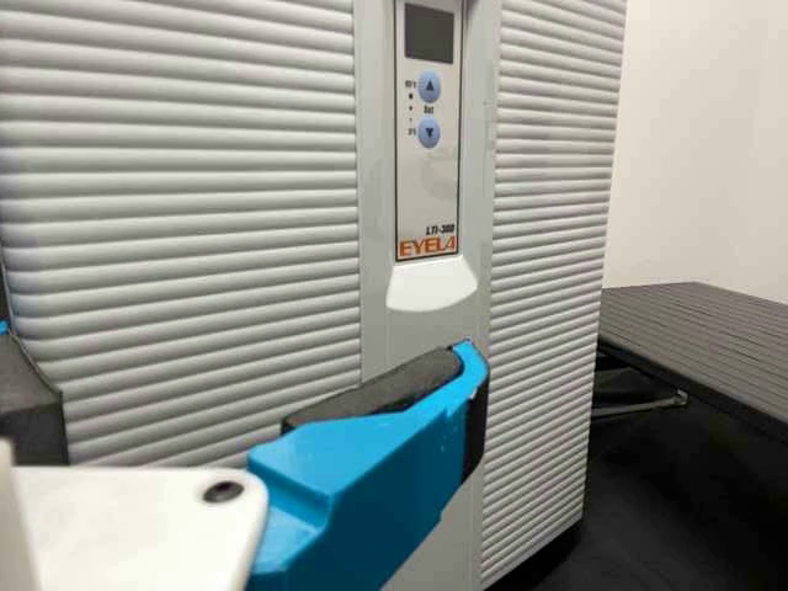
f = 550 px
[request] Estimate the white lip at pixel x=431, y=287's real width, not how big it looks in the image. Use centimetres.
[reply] 2.3
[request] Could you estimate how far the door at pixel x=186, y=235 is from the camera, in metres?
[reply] 0.183
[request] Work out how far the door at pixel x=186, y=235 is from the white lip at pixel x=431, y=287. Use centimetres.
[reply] 11.0
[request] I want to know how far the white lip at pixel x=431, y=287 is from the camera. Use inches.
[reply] 9.8
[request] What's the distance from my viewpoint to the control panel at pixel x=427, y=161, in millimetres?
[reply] 238
